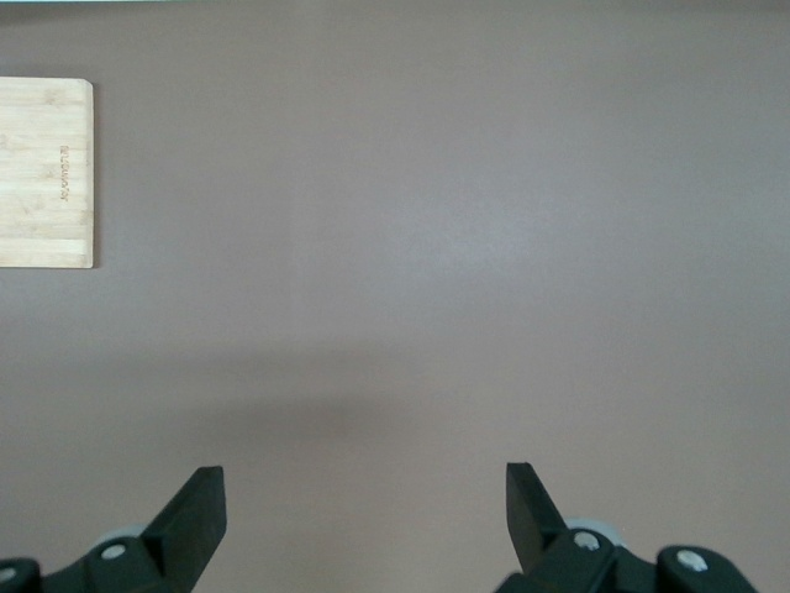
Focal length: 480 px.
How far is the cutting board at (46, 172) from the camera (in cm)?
61.0
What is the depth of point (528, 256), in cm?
62.1
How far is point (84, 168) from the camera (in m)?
0.610
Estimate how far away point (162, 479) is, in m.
0.633
